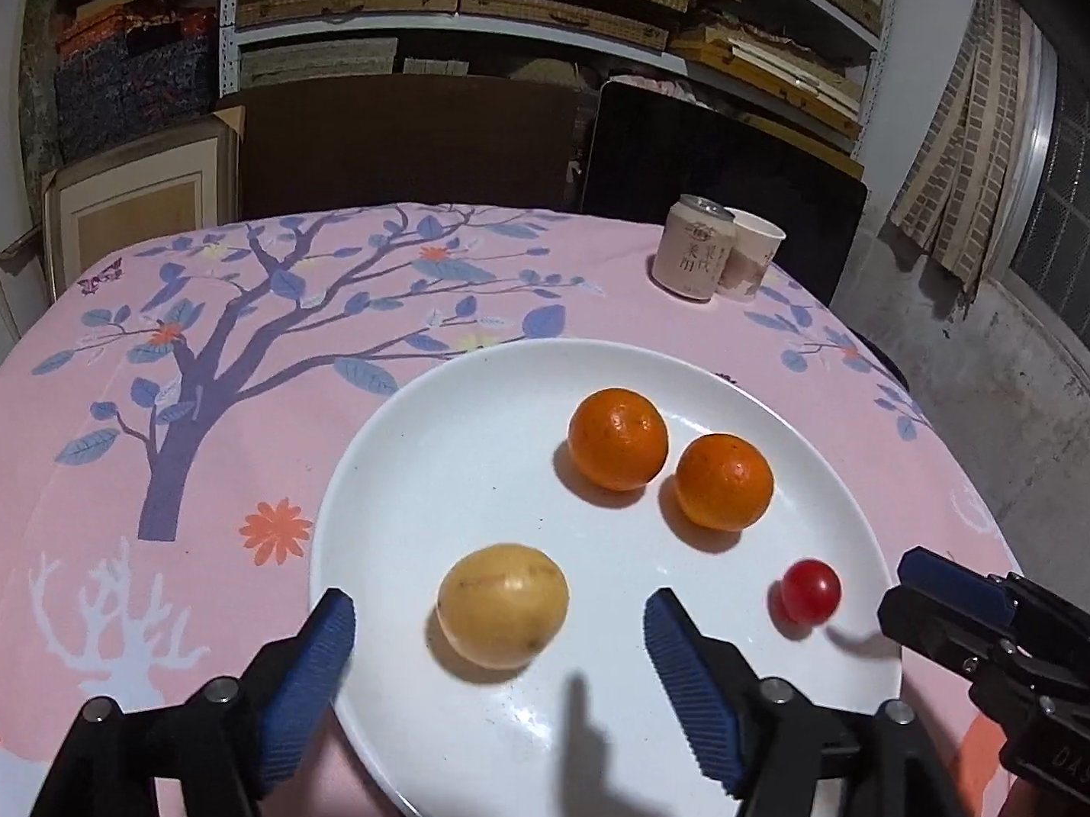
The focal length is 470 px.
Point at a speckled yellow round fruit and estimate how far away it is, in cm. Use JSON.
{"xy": [503, 602], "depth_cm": 12.5}
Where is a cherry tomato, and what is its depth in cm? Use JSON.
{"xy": [808, 585], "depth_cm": 16.7}
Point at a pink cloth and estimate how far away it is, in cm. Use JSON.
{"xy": [113, 533], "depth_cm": 16.5}
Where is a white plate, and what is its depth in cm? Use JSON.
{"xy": [557, 777], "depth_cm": 13.1}
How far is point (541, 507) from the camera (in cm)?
20.4
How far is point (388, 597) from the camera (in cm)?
15.8
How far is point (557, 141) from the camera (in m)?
0.958
